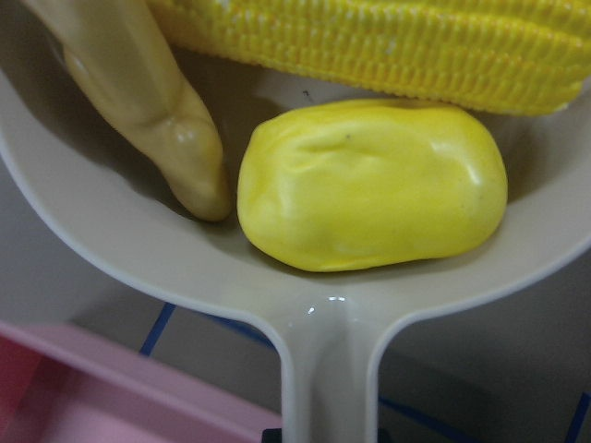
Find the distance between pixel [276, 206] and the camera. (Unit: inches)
5.6 in
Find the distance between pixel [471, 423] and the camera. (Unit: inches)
15.8 in
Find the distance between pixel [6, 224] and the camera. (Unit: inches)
15.7 in
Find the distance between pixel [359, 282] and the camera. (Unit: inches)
5.9 in
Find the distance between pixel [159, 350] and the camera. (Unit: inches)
15.5 in
